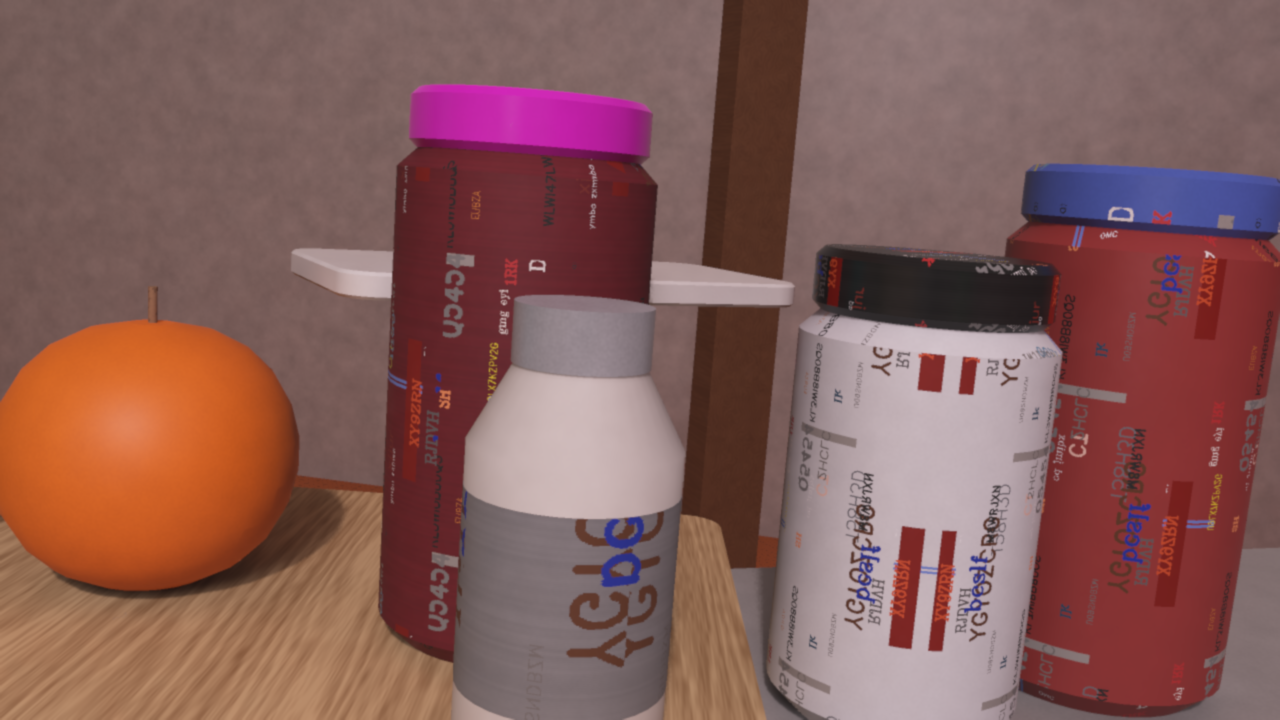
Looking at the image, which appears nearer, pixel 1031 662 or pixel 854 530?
pixel 854 530

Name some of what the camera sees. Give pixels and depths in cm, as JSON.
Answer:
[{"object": "bottle", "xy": [569, 523], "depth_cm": 22.6}]

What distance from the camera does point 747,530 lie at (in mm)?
2198

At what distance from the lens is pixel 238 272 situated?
3037 mm

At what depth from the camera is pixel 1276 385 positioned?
8.440 ft

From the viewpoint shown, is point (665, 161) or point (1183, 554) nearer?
point (1183, 554)

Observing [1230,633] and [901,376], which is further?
[1230,633]

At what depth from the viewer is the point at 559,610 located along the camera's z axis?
228 mm

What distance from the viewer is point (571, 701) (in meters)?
0.232

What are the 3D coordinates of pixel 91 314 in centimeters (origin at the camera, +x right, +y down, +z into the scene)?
(-149.8, -12.4, 314.1)

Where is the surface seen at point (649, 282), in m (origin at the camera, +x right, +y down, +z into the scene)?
(0.002, -0.020, 0.300)

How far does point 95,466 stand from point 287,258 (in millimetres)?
2840

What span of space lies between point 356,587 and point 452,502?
0.256 ft

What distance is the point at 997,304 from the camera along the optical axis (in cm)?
24.8

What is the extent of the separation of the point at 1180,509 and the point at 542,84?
265.4 cm

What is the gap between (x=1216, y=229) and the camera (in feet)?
0.890

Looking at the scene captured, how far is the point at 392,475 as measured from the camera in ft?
0.965

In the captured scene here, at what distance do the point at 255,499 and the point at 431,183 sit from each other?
0.105 m
